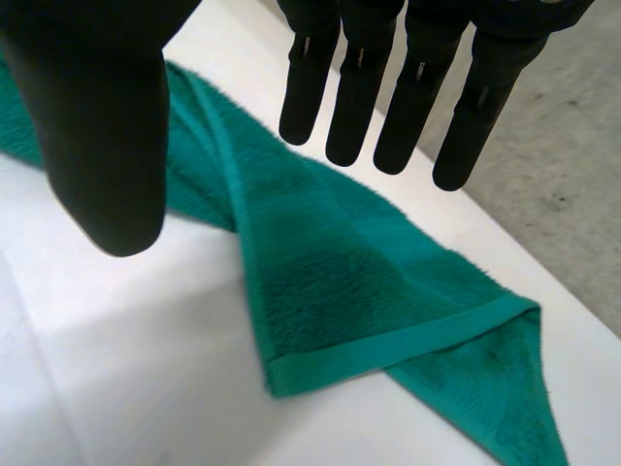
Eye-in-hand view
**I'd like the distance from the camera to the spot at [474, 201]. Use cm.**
I'd say 55.3 centimetres.

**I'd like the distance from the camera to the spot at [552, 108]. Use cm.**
I'd say 47.5 centimetres.

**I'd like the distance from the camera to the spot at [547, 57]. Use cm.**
I'd say 47.0 centimetres.

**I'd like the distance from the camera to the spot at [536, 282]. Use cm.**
I'd say 46.5 centimetres.

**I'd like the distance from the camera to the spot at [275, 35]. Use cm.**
I'd say 62.9 centimetres.

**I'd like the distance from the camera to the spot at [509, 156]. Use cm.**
I'd say 51.6 centimetres.

